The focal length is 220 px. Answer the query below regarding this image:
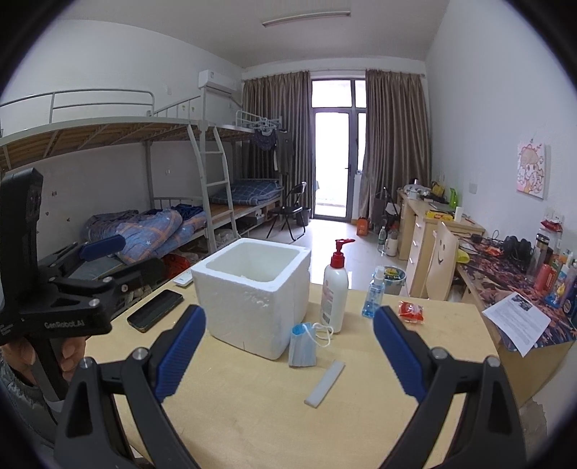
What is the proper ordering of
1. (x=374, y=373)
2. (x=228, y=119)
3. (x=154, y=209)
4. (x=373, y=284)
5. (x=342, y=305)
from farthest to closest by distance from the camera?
(x=228, y=119), (x=154, y=209), (x=373, y=284), (x=342, y=305), (x=374, y=373)

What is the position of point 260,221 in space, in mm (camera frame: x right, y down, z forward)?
(-432, -369, 3363)

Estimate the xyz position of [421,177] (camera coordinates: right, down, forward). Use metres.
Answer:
(2.078, -1.074, 2.922)

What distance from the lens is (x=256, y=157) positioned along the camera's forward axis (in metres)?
3.839

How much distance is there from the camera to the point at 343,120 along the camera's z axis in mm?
3275

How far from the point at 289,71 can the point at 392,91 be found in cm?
183.1

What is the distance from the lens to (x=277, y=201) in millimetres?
3740

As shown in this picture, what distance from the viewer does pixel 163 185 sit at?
248.4 cm

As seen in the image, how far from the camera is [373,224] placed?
3251mm

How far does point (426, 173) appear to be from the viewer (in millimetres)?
2858

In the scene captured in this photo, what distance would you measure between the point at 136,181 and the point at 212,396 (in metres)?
2.646

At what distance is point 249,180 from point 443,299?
3.608m

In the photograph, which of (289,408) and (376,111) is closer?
(289,408)

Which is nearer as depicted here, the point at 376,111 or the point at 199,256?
the point at 199,256

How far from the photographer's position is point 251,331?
357 mm

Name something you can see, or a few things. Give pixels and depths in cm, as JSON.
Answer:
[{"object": "table", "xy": [252, 415], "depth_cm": 26.0}, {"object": "mask", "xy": [303, 345], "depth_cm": 33.2}, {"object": "foam box", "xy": [252, 296], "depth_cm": 32.5}]

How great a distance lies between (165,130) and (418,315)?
7.721ft

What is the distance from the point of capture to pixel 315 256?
8.308ft
